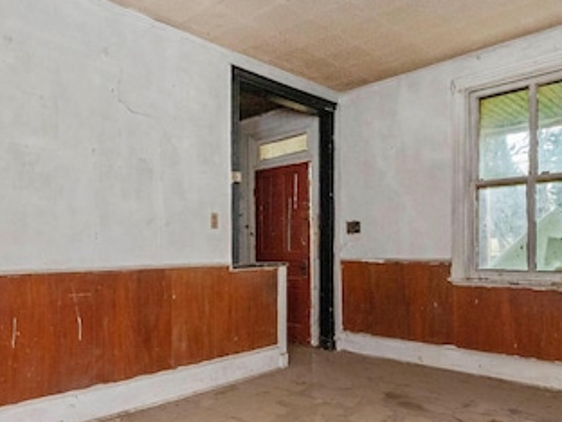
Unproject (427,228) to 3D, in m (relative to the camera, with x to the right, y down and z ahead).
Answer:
(1.37, 0.20, 4.87)

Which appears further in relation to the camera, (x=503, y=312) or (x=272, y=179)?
(x=272, y=179)

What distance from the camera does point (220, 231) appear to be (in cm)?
400

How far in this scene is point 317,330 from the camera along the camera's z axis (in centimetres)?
548

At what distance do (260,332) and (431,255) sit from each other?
1844mm

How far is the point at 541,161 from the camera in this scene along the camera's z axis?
14.5 feet

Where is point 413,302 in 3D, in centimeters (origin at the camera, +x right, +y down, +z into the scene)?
(126, 93, 489)

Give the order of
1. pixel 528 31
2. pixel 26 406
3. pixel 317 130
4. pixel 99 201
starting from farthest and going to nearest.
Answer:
pixel 317 130 → pixel 528 31 → pixel 99 201 → pixel 26 406

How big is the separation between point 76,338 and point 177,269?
38.2 inches

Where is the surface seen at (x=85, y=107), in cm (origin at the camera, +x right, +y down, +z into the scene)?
(-133, -69, 303)

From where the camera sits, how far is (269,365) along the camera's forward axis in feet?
14.3

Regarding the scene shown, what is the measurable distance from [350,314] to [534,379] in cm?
175

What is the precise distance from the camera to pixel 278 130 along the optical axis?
6.00 metres

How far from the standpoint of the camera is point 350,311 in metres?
5.30

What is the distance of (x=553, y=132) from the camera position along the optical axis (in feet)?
14.5

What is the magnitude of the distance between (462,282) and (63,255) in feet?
11.6

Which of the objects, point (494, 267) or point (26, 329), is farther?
point (494, 267)

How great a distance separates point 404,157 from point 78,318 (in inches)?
141

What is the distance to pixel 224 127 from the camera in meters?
4.09

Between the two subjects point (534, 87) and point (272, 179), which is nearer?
point (534, 87)

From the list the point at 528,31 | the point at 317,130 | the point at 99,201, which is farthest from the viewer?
the point at 317,130

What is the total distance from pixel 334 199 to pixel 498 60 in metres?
1.97

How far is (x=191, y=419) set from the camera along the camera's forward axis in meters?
3.04
